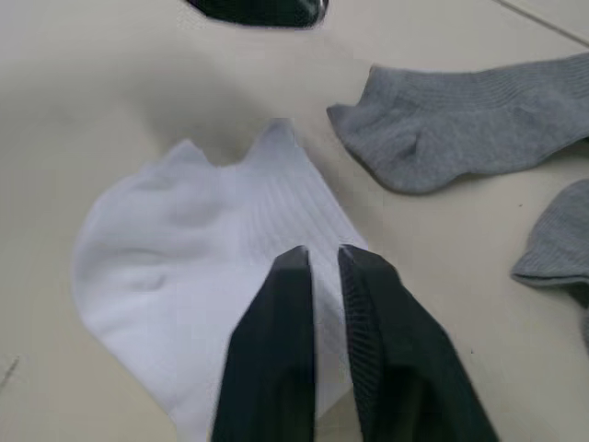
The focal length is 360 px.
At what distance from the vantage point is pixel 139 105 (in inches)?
8.50

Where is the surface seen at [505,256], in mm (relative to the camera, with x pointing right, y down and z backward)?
(85, 15, -142)

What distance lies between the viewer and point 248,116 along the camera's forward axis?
0.661 feet

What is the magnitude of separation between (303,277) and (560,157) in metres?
0.16

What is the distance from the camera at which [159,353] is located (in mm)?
117

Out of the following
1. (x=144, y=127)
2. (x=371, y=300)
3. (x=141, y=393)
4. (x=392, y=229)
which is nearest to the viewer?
(x=371, y=300)

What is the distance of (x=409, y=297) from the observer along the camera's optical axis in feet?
0.23

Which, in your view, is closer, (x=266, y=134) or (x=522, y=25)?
(x=266, y=134)

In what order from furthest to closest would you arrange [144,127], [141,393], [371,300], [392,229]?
[144,127] → [392,229] → [141,393] → [371,300]

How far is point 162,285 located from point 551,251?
0.15 metres

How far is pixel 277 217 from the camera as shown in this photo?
0.465ft

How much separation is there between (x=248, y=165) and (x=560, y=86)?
17.1cm

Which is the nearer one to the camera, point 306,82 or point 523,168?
point 523,168

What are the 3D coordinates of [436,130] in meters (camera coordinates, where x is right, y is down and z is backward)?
(0.071, -0.043, -0.177)

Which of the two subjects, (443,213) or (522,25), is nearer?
(443,213)

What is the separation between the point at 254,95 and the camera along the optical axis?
0.696ft

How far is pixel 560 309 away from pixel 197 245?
0.14 m

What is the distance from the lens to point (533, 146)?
0.544ft

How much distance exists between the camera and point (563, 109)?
177 mm

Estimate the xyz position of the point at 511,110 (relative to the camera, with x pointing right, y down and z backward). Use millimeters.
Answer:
(111, -55, -181)

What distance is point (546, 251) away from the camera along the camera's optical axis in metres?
0.14

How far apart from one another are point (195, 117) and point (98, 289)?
0.11 meters

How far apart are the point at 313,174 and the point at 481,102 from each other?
106mm
